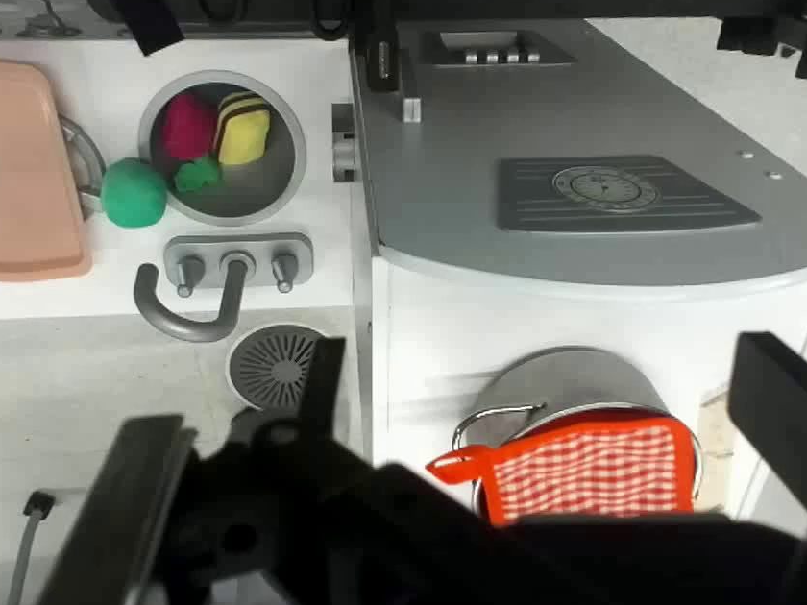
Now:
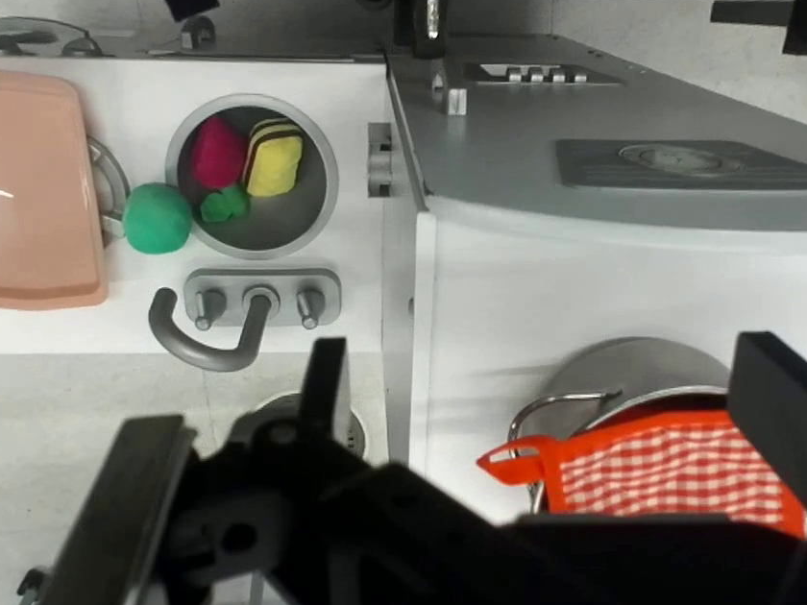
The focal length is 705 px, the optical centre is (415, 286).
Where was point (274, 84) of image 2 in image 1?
[240, 60]
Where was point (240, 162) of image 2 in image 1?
[210, 134]
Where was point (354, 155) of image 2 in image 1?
[319, 128]
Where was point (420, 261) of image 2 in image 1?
[376, 294]
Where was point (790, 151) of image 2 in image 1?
[706, 169]
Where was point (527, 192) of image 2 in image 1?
[467, 240]
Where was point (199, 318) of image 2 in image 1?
[180, 286]
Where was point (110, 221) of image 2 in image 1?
[89, 197]
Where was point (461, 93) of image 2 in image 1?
[416, 102]
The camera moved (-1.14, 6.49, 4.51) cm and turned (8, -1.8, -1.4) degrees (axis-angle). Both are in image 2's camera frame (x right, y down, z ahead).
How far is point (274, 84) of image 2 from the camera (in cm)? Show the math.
In image 1: (240, 60)
Lens distortion: small
Corrected for the turn = (240, 60) rotated by (-8, 1.8, 1.4) degrees = (273, 162)
Disparity in y = 162 − 84 = 78 px
Pixels from centre = 162 − 286 = -124 px
Depth = (focal length × move down − pixels from centre × move ahead) / disparity = (705 × 6.49 − (-124) × 4.51) / 78 = (4575.45 − (-559.24)) / 78 = 5134.69 / 78 = 65.8 cm
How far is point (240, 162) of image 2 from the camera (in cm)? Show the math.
In image 1: (210, 134)
Lens distortion: small
Corrected for the turn = (210, 134) rotated by (-8, 1.8, 1.4) degrees = (240, 231)
Disparity in y = 231 − 162 = 69 px
Pixels from centre = 231 − 286 = -55 px
Depth = (focal length × move down − pixels from centre × move ahead) / disparity = (705 × 6.49 − (-55) × 4.51) / 69 = (4575.45 − (-248.05)) / 69 = 4823.5 / 69 = 69.9 cm
